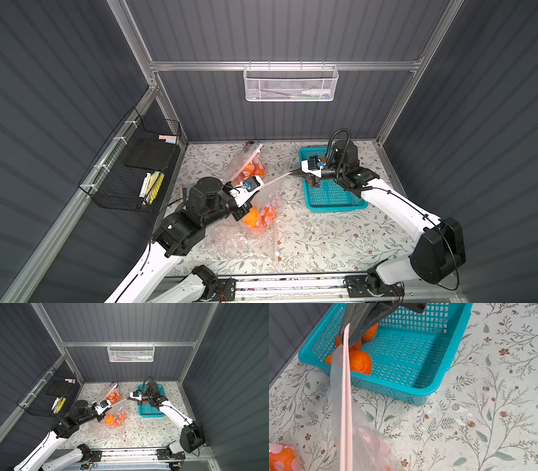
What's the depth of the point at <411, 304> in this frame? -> about 219 mm
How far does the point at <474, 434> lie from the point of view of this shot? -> about 430 mm
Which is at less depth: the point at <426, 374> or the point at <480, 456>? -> the point at <480, 456>
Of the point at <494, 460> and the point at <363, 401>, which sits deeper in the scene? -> the point at <363, 401>
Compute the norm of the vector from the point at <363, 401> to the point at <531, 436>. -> about 314 mm
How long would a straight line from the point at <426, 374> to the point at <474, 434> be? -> about 156 mm
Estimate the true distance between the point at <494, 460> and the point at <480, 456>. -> about 20 mm
